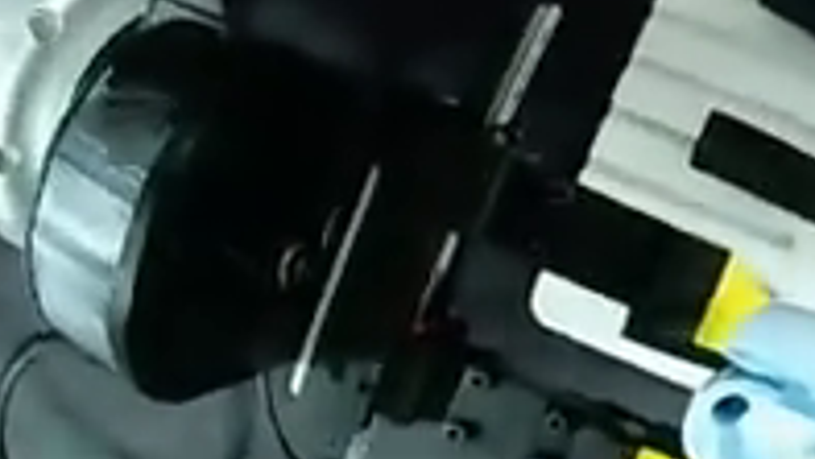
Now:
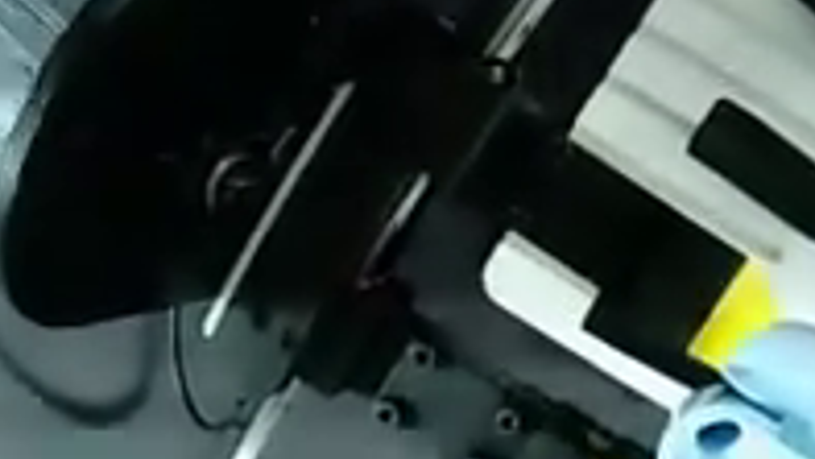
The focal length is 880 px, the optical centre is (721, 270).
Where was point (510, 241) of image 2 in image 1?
[549, 268]
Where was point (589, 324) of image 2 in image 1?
[627, 329]
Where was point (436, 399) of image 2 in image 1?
[494, 413]
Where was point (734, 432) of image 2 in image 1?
[743, 404]
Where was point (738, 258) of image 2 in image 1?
[727, 258]
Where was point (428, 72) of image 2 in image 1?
[435, 146]
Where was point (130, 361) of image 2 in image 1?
[227, 429]
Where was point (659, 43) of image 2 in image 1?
[652, 70]
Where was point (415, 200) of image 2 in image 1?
[451, 252]
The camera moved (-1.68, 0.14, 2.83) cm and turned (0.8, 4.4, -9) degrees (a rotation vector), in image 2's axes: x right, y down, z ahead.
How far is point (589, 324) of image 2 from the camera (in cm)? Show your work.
In image 1: (627, 329)
Lens distortion: small
With the camera's turn undone = (627, 329) rotated by (-0.8, -4.4, 9) degrees = (549, 321)
Shift in x = 549 - 589 = -40 px
Pixels from centre = 549 - 721 = -172 px
Depth = (focal length × move right - pixels from centre × move ahead) / shift = (880 × (-1.68) - (-172) × 2.83) / (-40) = (-1478.4 - (-486.76)) / (-40) = -991.64 / (-40) = 24.8 cm
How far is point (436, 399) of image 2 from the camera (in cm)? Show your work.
In image 1: (494, 413)
Lens distortion: too large to triangulate
Estimated depth ≈ 16.0 cm
